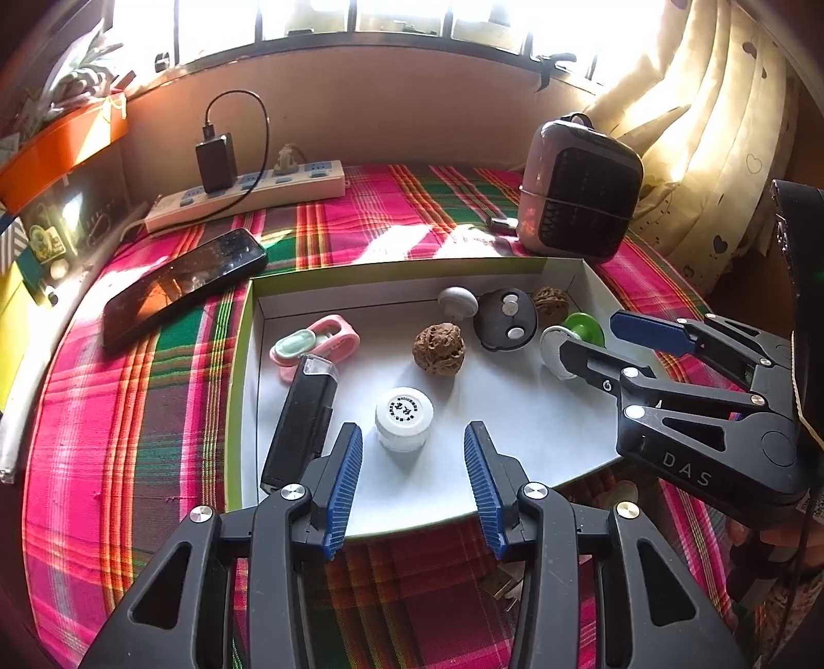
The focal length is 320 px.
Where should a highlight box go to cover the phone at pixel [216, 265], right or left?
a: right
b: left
b
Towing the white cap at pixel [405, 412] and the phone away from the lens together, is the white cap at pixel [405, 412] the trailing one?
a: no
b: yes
b
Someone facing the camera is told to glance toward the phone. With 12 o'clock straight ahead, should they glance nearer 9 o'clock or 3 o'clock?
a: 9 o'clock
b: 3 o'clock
b
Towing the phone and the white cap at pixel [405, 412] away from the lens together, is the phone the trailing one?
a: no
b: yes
a
